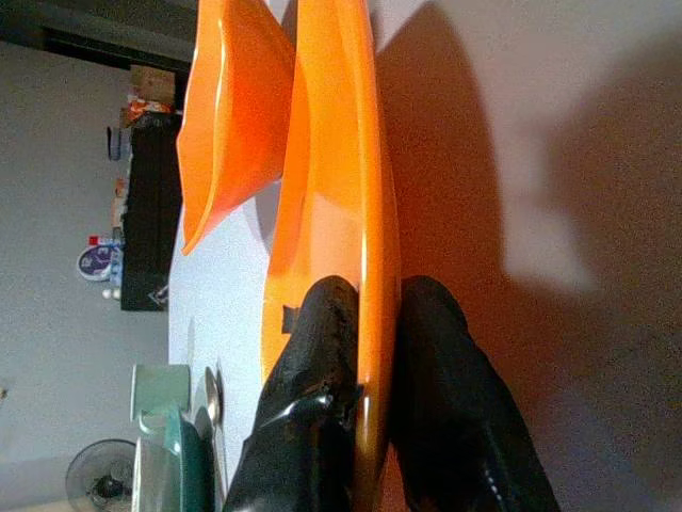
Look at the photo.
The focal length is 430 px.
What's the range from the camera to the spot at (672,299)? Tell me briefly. I'd say 7.1cm.
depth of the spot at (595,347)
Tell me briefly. Estimated at 8.0cm.
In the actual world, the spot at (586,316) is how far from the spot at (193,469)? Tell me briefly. My estimate is 45.5cm.
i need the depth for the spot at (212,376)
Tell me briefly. Depth: 49.0cm.
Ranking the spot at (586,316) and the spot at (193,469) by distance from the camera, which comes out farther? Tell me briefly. My answer is the spot at (193,469).
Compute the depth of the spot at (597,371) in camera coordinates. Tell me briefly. 7.9cm, roughly.
